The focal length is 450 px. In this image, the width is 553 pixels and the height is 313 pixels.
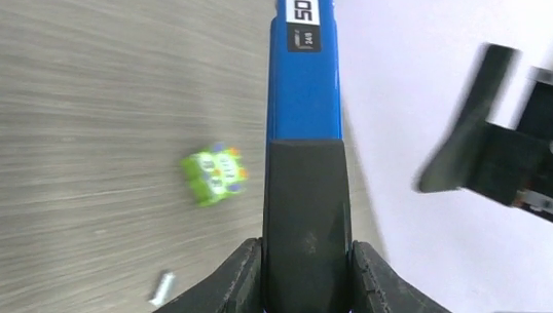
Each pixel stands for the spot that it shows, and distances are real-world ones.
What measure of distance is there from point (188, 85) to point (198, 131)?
0.162 ft

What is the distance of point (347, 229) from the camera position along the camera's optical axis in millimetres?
133

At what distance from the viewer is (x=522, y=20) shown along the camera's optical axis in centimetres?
72.6

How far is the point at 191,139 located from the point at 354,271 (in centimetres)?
34.8

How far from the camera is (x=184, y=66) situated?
0.473m

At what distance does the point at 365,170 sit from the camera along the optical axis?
0.853 meters

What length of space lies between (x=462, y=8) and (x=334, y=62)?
0.715 meters

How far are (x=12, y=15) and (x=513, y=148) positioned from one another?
1.163 feet

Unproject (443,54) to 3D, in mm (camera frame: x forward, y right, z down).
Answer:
(790, 300, -182)

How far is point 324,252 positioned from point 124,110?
300mm

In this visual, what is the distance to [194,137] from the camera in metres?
0.451

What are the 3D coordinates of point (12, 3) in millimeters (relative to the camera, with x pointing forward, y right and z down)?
(332, -182, -106)

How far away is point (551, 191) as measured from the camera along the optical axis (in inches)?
11.03

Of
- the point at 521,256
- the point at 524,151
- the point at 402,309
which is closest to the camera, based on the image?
the point at 402,309

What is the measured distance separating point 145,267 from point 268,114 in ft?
0.777

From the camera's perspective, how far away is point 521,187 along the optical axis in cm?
28.3

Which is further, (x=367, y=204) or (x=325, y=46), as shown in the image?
(x=367, y=204)

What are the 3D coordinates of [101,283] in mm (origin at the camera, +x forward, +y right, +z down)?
(314, -122, 90)

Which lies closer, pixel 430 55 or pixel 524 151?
pixel 524 151

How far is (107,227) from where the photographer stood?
0.333 meters

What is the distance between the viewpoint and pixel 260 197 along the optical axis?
51.5 cm

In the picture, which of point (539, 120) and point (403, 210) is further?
point (403, 210)

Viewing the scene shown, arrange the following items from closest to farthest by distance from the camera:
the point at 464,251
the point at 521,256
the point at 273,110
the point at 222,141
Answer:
the point at 273,110, the point at 222,141, the point at 521,256, the point at 464,251
